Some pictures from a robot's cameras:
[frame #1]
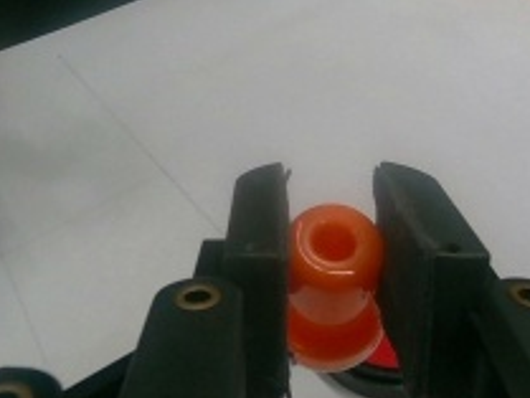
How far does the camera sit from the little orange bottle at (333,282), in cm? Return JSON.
{"result_cm": 9.1}
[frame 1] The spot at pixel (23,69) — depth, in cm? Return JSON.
{"result_cm": 42.6}
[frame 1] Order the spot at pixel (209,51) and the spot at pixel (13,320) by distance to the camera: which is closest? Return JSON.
{"result": "spot at pixel (13,320)"}
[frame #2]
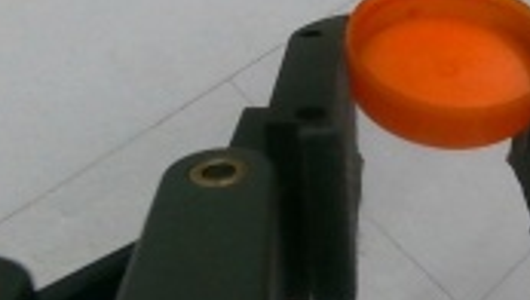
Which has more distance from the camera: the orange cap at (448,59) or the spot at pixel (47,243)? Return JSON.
{"result": "spot at pixel (47,243)"}
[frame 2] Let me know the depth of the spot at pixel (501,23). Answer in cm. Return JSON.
{"result_cm": 10.4}
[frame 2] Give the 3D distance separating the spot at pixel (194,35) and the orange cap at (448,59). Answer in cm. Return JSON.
{"result_cm": 11.4}
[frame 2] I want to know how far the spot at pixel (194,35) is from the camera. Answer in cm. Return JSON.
{"result_cm": 20.3}
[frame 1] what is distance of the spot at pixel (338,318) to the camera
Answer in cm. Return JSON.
{"result_cm": 9.6}
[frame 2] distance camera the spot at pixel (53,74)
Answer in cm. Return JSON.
{"result_cm": 19.9}
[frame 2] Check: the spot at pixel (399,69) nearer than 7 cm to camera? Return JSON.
{"result": false}
